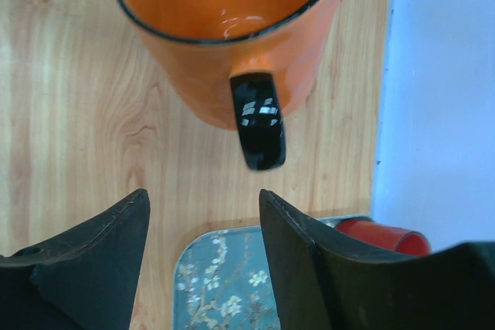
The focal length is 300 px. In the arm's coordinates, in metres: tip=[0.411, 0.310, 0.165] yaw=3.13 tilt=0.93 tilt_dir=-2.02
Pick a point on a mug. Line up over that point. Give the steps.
Mug: at (234, 48)
Going straight down, the gripper lands at: (126, 175)
Error right in the picture: about -0.012 m, ignoring height (the point only appears right of the landing spot because of the viewpoint)
Error up in the picture: about 0.057 m
Picture right, in the arm's axes = (cos(yaw), sin(yaw)) = (cos(3.13), sin(3.13)) = (-1.000, 0.012)
Picture up, in the arm's axes = (-sin(yaw), cos(yaw)) = (-0.012, -1.000)
Move = error right * picture right + error up * picture up = -0.012 * (-1.000, 0.012) + 0.057 * (-0.012, -1.000) = (0.011, -0.057) m
New position = tip + move = (0.411, 0.310) + (0.011, -0.057) = (0.422, 0.253) m
Length of the move = sqrt(0.011^2 + (-0.057)^2) = 0.058 m
Lined up before the move (within 0.02 m)? 0.058 >= 0.02, so no
